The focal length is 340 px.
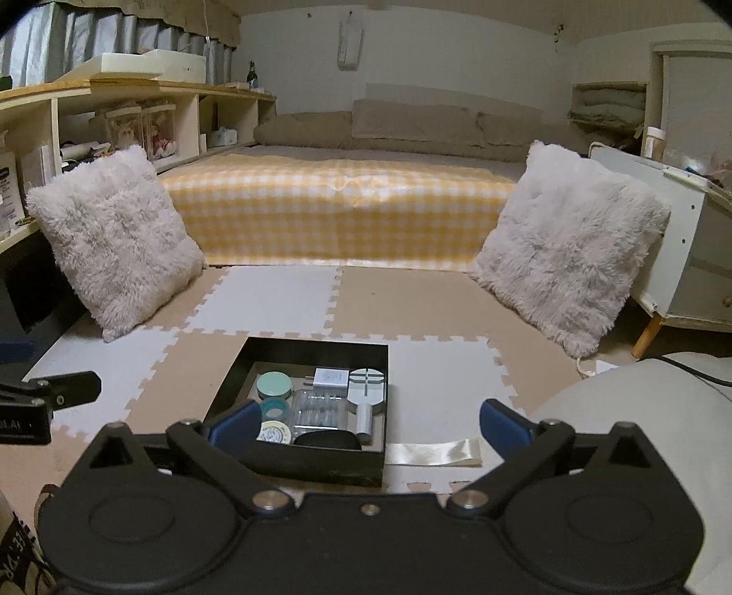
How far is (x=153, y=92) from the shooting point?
2.273 feet

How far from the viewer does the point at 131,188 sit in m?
0.545

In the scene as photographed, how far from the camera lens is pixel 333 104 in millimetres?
1794

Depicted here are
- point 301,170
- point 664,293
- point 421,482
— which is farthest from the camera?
point 301,170

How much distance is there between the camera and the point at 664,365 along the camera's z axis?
1.083ft

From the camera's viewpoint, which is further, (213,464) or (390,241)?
(390,241)

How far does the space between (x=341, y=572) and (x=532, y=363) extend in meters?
0.557

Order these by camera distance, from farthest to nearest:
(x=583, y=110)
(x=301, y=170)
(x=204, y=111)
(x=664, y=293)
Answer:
(x=583, y=110)
(x=204, y=111)
(x=301, y=170)
(x=664, y=293)

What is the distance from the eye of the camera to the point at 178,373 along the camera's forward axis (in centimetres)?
47.3

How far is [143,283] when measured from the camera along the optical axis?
0.563 meters

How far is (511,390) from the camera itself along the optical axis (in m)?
0.470

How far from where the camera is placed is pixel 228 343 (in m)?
0.547

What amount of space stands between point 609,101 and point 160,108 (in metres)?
2.197

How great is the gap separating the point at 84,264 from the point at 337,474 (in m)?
0.576

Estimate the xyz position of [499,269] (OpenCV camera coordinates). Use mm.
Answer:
(265, -100, 680)

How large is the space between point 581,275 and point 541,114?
194.1 centimetres

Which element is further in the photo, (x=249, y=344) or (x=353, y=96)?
(x=353, y=96)

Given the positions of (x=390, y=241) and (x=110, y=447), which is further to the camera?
(x=390, y=241)

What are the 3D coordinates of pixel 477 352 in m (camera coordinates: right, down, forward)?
(0.172, 0.059, 0.547)

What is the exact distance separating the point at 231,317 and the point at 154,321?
175 millimetres

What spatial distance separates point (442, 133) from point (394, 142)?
27.8cm

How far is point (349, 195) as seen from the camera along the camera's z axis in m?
0.705

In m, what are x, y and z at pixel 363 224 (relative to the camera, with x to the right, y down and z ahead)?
(-0.024, -0.209, 0.748)
